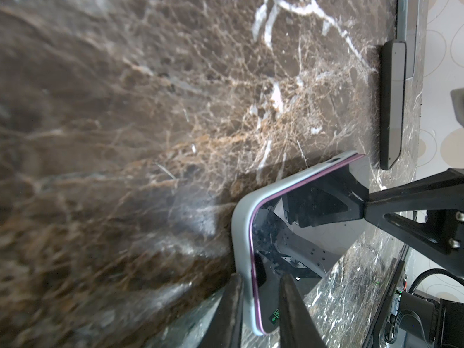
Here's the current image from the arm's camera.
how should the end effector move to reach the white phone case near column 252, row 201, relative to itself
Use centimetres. 0.3 centimetres left; 3.6 centimetres up; 1.5 centimetres forward
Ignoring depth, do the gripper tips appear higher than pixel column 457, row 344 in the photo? yes
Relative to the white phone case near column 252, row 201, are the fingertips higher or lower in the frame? lower
